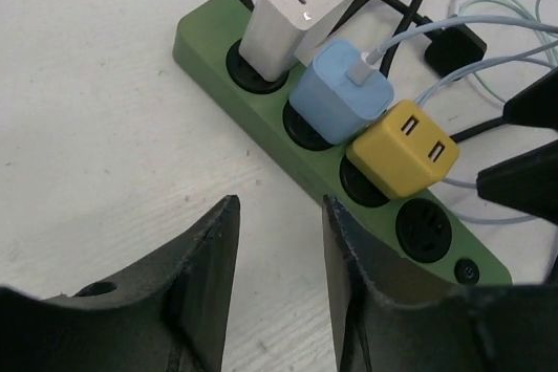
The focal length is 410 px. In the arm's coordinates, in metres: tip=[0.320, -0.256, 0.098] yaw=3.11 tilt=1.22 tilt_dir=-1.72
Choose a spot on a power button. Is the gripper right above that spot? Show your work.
Power button: pixel (468, 271)
Spot straight below the gripper: (240, 233)
Offset right in the image: about 0.128 m
Offset up in the image: about -0.021 m
Image right, in the arm's axes = (cos(yaw), sin(yaw)) = (cos(3.11), sin(3.11)) = (-1.000, 0.032)
Image up, in the arm's axes = (-sin(yaw), cos(yaw)) = (-0.032, -1.000)
Move = offset right * image right + offset up * image up = 0.128 * (-1.000, 0.032) + (-0.021) * (-0.032, -1.000) = (-0.127, 0.025) m
Goal = tip + move = (0.320, -0.256) + (-0.127, 0.025) = (0.193, -0.231) m
Distance to move = sqrt((-0.127)^2 + 0.025^2) = 0.129 m
Lined up (within 0.02 m)? 0.129 >= 0.02, so no
